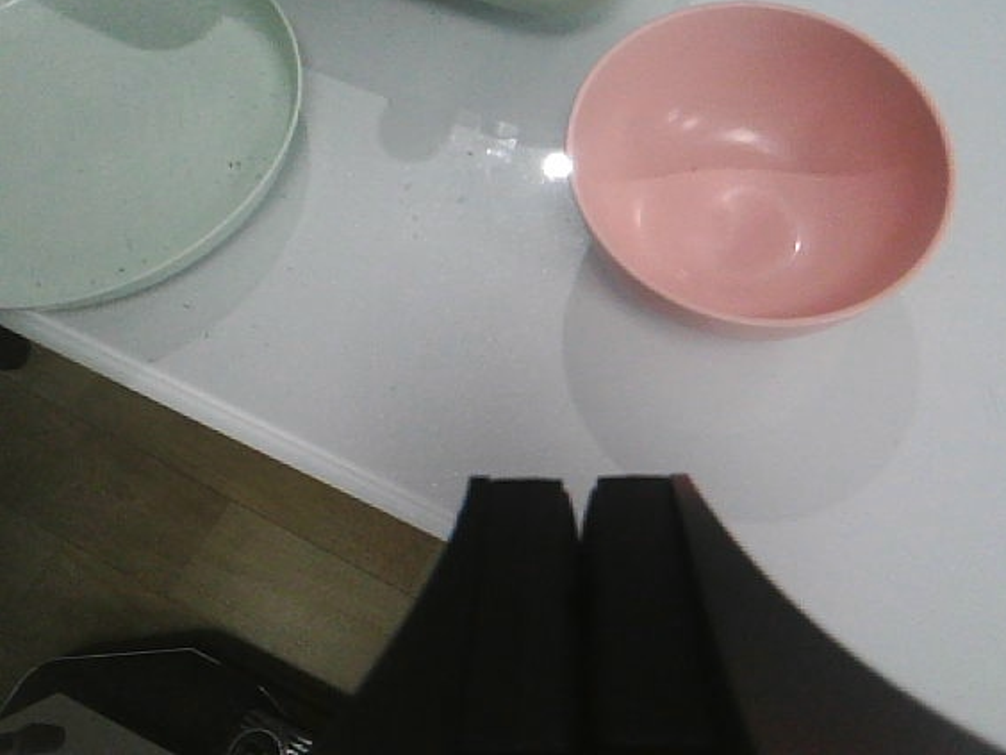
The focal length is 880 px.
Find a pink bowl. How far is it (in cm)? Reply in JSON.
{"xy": [766, 170], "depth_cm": 36.0}
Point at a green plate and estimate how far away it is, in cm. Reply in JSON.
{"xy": [150, 58], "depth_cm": 38.5}
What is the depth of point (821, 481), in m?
0.32
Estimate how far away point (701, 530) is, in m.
0.10
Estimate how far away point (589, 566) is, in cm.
9.5
